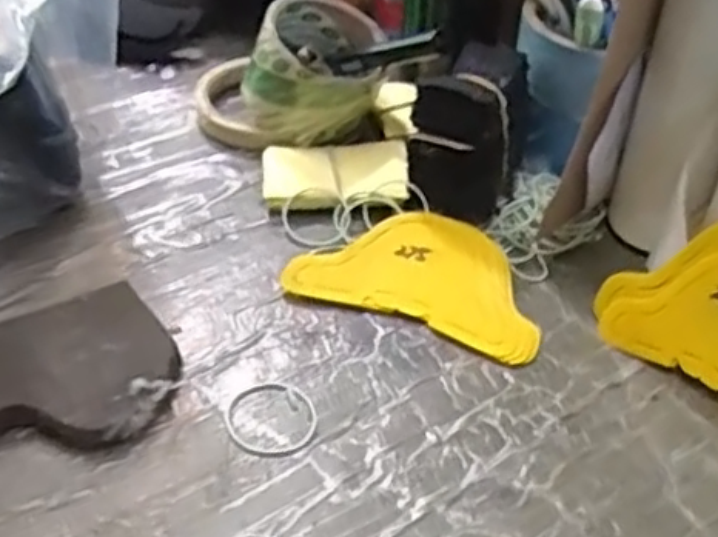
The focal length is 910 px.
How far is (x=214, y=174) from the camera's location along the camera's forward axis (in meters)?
0.615

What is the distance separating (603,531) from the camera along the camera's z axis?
1.405ft

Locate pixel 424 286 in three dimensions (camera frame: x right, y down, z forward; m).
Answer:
(0.039, 0.011, 0.538)

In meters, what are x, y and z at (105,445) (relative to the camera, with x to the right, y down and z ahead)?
(-0.121, 0.085, 0.457)

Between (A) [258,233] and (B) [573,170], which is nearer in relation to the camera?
(B) [573,170]

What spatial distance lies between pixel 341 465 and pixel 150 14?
413mm

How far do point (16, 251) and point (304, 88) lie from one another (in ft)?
0.650

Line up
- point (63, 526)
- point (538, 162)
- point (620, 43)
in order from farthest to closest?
point (538, 162) → point (620, 43) → point (63, 526)

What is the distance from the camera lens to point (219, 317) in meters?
0.523

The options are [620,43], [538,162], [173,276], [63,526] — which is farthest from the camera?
[538,162]

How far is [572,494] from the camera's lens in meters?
0.443

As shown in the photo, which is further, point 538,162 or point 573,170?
point 538,162

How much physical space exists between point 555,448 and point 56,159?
336mm

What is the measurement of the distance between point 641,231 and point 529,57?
0.436 ft

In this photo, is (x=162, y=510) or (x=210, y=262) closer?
(x=162, y=510)

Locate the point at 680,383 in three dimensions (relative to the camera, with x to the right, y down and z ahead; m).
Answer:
(0.179, 0.065, 0.492)

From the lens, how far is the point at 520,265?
0.557m

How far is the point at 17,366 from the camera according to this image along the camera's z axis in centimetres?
47.4

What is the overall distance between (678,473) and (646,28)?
23.9cm

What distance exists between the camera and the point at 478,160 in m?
0.558

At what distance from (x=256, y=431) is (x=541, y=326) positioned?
6.83 inches

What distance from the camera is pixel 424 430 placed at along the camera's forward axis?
471 millimetres

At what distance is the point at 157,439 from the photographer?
1.527 ft
